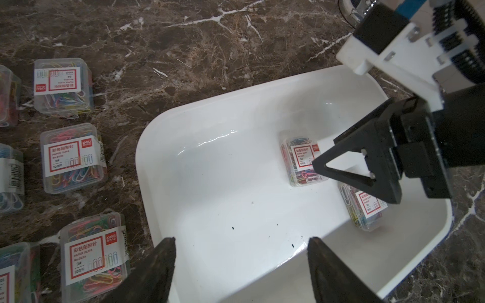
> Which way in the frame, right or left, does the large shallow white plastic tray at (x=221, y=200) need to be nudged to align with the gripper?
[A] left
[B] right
[B] right
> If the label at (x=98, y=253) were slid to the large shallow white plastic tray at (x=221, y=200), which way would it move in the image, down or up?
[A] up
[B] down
[A] up
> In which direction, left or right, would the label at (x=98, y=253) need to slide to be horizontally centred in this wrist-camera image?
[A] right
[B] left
[A] right
